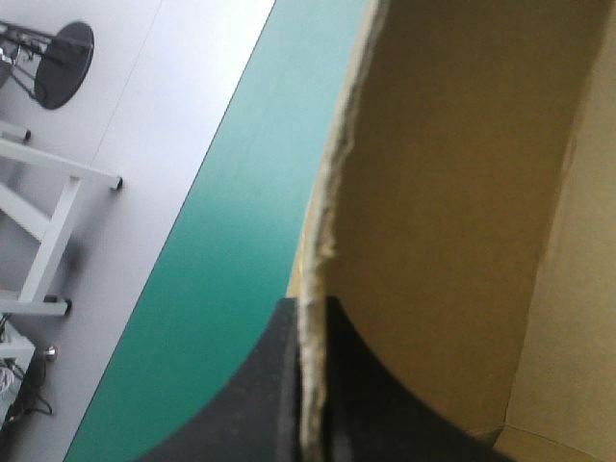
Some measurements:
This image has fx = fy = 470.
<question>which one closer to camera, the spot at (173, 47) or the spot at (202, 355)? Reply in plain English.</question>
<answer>Looking at the spot at (173, 47) and the spot at (202, 355), the camera sits closer to the spot at (202, 355).</answer>
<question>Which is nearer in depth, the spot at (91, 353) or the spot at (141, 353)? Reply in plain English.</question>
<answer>When the spot at (91, 353) and the spot at (141, 353) are compared by distance to the camera, the closer is the spot at (141, 353).</answer>
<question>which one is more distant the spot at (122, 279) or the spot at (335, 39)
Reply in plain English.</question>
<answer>As for the spot at (122, 279) and the spot at (335, 39), the farther away is the spot at (122, 279).</answer>
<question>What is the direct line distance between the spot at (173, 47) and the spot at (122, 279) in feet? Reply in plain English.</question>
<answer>The 3D distance between the spot at (173, 47) and the spot at (122, 279) comes to 2.5 feet.</answer>
